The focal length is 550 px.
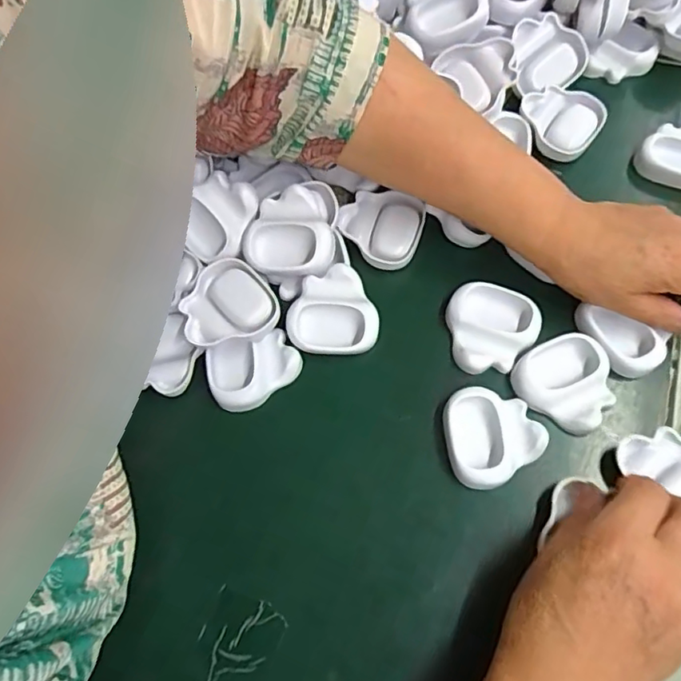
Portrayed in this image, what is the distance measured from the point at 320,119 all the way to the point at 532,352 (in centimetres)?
20.1

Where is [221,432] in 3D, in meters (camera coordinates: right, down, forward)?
(-0.078, 0.060, 0.362)

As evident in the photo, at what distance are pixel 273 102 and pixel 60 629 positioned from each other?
29.8 cm

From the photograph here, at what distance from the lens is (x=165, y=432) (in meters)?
0.359

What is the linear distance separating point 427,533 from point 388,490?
3.4 cm

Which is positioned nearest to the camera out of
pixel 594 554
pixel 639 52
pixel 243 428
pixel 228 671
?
pixel 594 554

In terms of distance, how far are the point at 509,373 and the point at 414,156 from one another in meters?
0.156

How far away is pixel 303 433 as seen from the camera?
359 mm

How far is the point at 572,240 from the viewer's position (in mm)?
341

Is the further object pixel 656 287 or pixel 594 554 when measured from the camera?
pixel 656 287

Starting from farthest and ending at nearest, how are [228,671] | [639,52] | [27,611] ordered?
[639,52] > [228,671] > [27,611]

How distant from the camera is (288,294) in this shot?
0.400 metres

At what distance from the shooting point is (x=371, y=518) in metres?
0.339

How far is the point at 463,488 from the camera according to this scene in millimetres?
347

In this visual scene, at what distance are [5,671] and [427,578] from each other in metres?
0.215

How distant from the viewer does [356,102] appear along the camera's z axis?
0.328m

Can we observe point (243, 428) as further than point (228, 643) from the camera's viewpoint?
Yes

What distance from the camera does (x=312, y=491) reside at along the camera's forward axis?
0.344 m

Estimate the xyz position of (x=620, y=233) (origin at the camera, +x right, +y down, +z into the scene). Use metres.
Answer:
(0.170, -0.065, 0.336)

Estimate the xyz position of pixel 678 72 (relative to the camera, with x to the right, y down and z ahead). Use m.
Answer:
(0.290, -0.231, 0.476)

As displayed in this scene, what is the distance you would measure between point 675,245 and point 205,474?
32.2 centimetres

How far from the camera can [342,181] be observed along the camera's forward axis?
422mm
